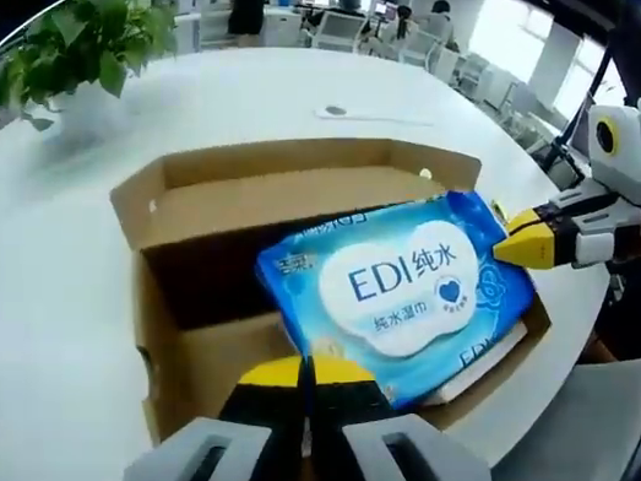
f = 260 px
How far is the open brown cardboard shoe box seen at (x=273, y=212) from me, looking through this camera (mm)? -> 176 millimeters.
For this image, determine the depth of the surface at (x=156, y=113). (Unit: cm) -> 38.6 centimeters.
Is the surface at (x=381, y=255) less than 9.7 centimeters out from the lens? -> No.
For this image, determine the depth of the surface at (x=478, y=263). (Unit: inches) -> 6.1 inches.
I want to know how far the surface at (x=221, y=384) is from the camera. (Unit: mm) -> 169 millimeters.
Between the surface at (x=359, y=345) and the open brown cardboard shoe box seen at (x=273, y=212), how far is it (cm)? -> 10.3 centimeters.
